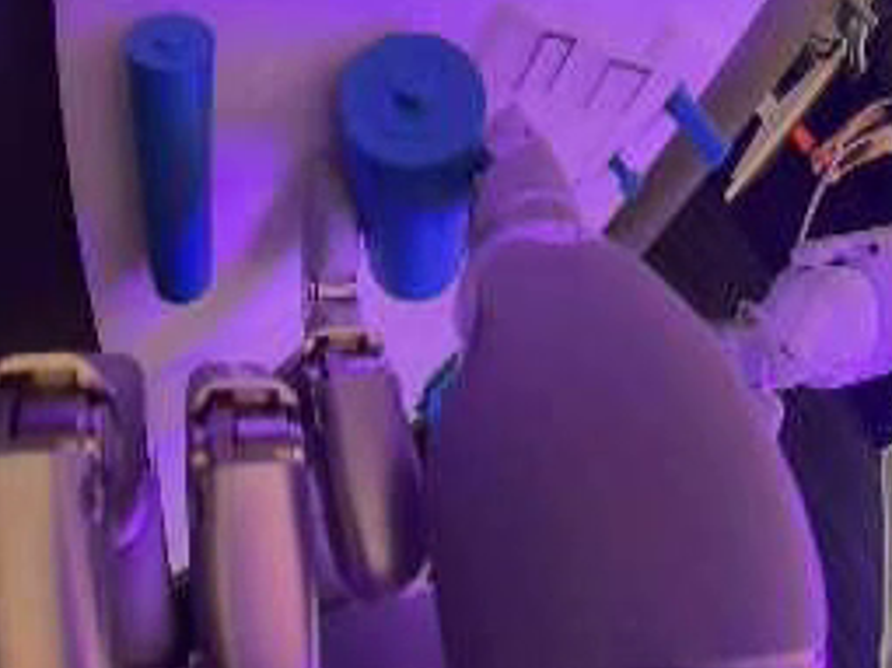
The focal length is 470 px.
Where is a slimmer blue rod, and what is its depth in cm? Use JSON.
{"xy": [176, 155], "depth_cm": 7.0}
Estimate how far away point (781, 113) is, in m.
1.283
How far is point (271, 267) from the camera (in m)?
0.138
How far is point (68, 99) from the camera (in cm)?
6.4
